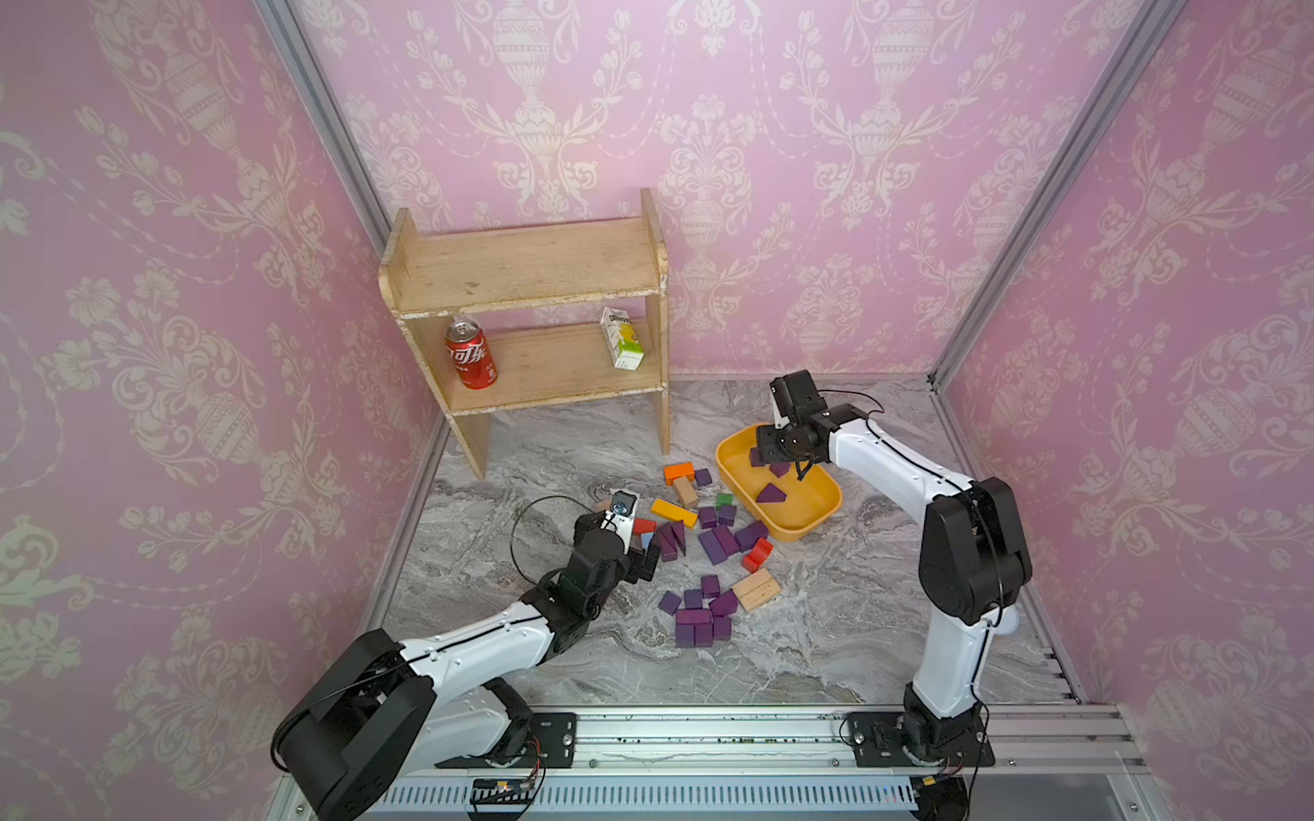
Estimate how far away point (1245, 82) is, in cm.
61.2
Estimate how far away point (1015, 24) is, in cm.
71.9
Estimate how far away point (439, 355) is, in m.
0.85
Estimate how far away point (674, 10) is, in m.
0.71
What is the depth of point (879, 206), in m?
0.93
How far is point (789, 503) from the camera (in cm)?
101.5
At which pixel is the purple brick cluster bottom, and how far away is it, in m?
(703, 620), 0.856 m
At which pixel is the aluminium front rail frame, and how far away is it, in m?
(631, 766), 0.741 m
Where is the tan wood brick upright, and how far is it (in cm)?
(688, 497), 99.3 cm
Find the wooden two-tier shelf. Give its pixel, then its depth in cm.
(538, 366), 95.9 cm
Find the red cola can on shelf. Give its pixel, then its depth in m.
(467, 347), 0.839 m
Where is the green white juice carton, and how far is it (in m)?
(621, 337), 0.924 m
